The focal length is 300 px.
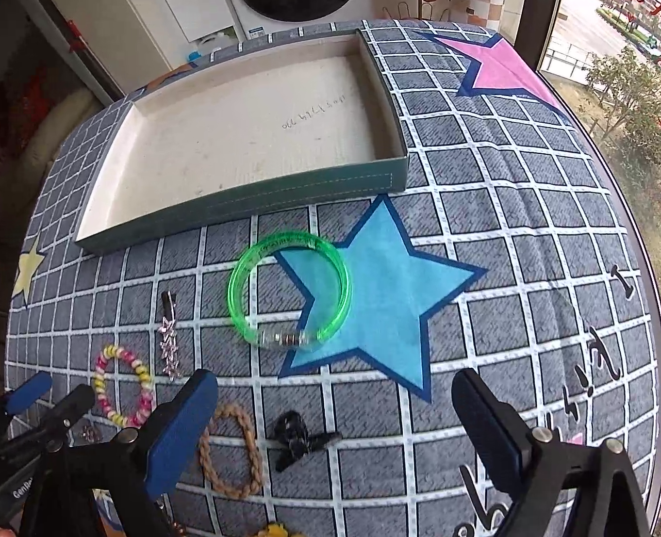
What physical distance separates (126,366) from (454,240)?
10.12 inches

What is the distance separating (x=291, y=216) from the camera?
0.206 metres

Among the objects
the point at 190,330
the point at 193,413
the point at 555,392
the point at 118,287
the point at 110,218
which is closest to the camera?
the point at 193,413

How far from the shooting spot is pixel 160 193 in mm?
235

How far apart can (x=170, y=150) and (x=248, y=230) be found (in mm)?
150

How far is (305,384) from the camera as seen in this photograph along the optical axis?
0.538 ft

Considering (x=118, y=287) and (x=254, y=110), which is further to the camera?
(x=254, y=110)

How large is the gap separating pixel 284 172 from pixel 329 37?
0.603 ft

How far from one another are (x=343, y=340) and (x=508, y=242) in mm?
126

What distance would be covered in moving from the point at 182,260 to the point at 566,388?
28.5cm

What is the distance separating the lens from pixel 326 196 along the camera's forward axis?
0.198m

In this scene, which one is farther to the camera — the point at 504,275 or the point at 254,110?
the point at 254,110

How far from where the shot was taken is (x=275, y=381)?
6.57 inches

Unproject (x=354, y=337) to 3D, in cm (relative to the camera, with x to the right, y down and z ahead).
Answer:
(1.4, 4.0, 16.9)

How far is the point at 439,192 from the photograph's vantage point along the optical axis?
19.5cm

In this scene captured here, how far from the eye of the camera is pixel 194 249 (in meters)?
0.210

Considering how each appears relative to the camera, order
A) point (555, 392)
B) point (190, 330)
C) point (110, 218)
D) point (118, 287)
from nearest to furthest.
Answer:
point (555, 392)
point (190, 330)
point (118, 287)
point (110, 218)

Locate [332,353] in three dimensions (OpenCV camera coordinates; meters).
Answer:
(0.001, 0.049, 0.168)

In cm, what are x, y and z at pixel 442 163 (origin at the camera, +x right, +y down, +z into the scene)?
(8.3, -8.0, 20.3)

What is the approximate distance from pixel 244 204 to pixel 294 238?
4.2cm

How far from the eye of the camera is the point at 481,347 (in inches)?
6.10

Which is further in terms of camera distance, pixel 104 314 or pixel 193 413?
pixel 104 314

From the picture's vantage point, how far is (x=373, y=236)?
0.190 m
